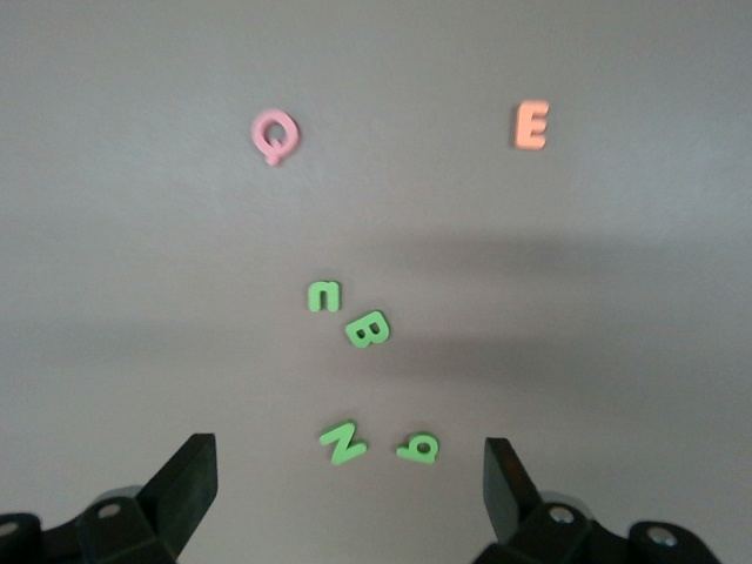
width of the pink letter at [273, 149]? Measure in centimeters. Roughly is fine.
About 4 centimeters.
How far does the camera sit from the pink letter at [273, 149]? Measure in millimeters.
That's 342 millimeters.
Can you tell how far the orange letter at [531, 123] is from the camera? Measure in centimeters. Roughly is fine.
It's roughly 34 centimeters from the lens.
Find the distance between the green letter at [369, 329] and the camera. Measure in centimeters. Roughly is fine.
I'd say 36 centimeters.
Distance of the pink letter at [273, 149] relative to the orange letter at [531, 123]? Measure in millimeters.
About 194 millimeters.
